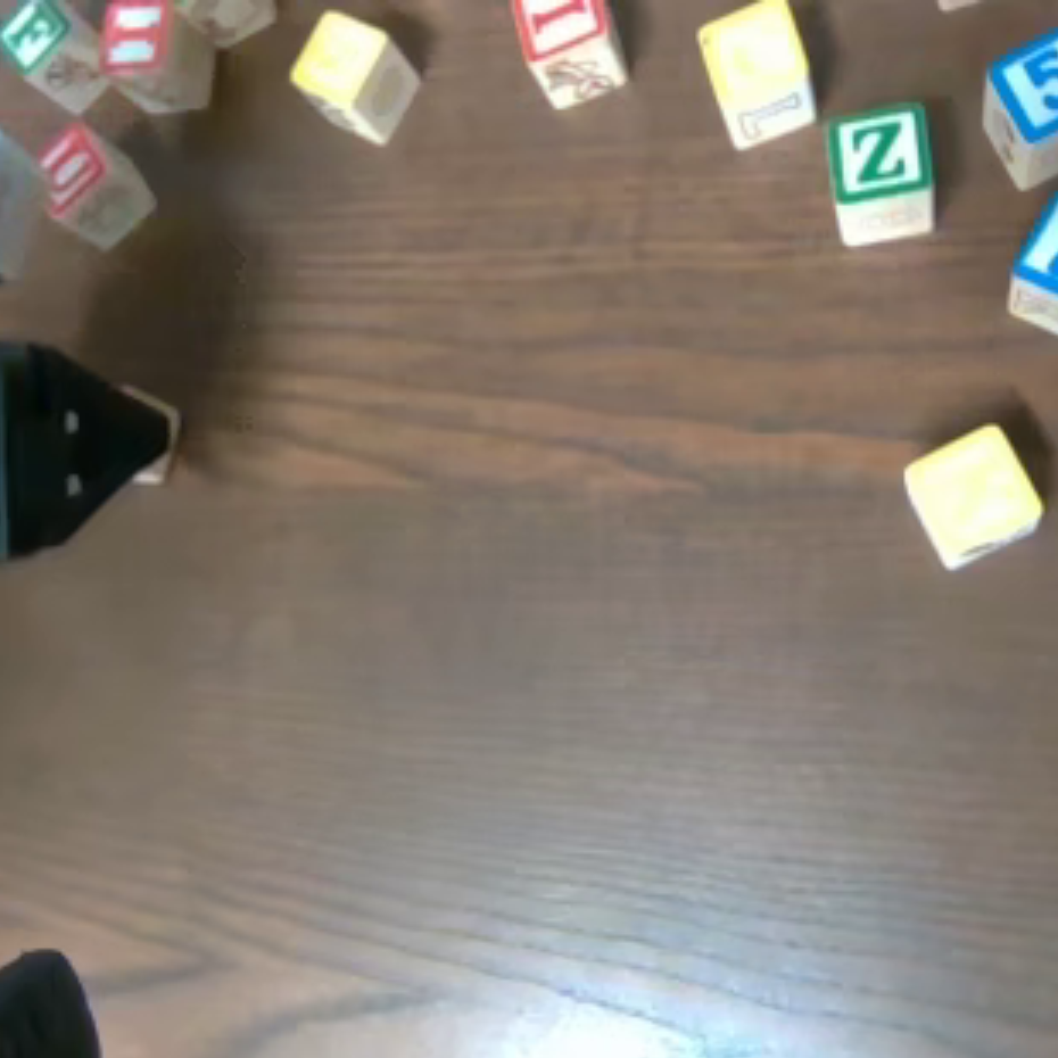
Between the plain yellow cube at (x=977, y=499) and the red-lettered block at (x=97, y=189), which has the larger pixel column number, counting from the image's left edge: the plain yellow cube at (x=977, y=499) or the red-lettered block at (x=97, y=189)?
The plain yellow cube.
If you slide a sheet of paper down over the printed photo from its top edge, which of the red-lettered block at (x=97, y=189) or the plain yellow cube at (x=977, y=499) gets hidden first?
The red-lettered block.
Which vertical edge of the picture, right or left, is nearest to the plain yellow cube at (x=977, y=499)?
Right.
With scissors working up from the picture's bottom, which of the red-lettered block at (x=97, y=189) or the plain yellow cube at (x=977, y=499) do they reach first?
The plain yellow cube.
